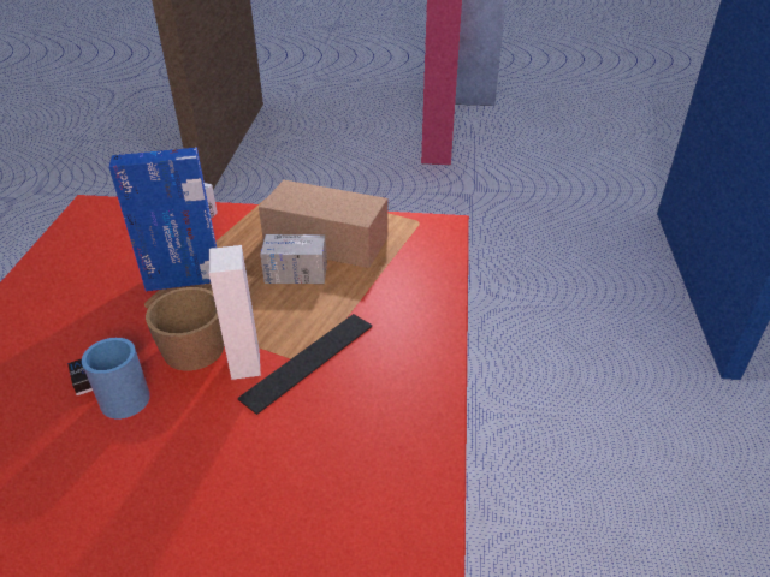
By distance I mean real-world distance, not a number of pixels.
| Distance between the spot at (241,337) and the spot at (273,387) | 69 mm |
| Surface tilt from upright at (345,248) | 0 degrees |
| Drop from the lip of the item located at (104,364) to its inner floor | 66 mm |
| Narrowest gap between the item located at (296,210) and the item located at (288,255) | 9 mm |
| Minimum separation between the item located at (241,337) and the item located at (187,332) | 5 mm |
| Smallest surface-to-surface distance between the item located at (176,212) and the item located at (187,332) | 80 mm |
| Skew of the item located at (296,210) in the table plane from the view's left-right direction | 19 degrees |
